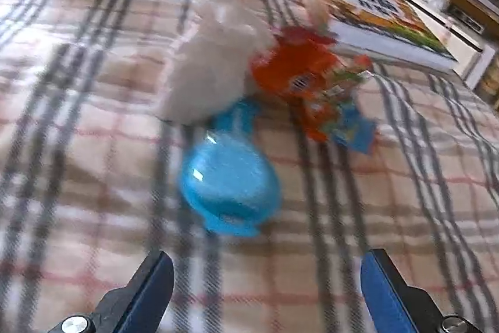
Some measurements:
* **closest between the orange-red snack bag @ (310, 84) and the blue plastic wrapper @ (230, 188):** the blue plastic wrapper
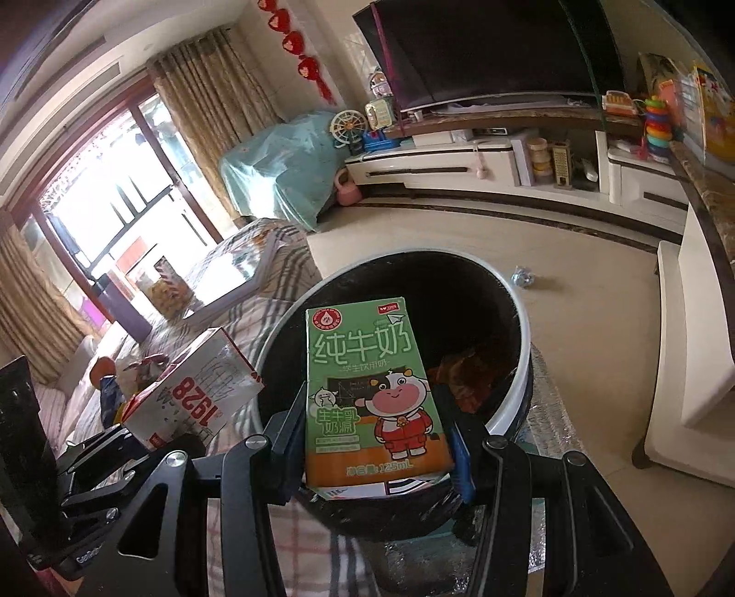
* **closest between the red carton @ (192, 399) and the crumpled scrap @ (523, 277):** the red carton
